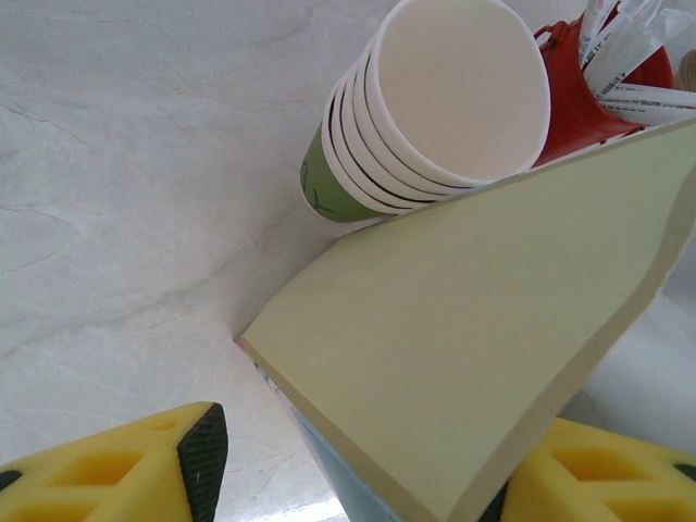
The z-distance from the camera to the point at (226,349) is 30.0 cm.
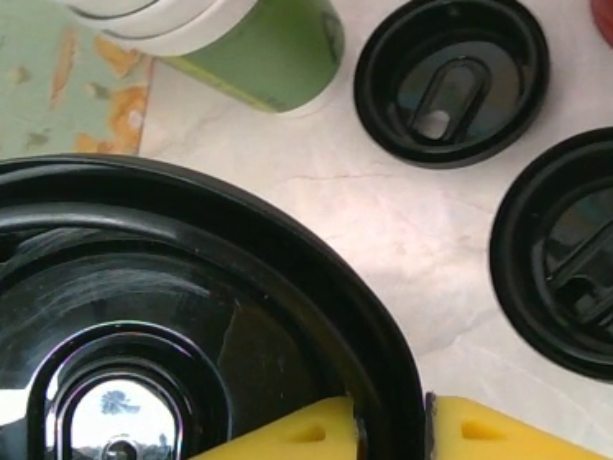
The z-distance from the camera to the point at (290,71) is 29.1 cm.
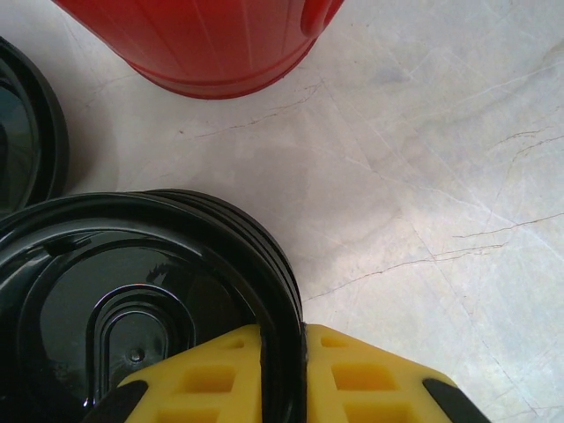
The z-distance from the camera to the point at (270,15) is 7.6 cm.
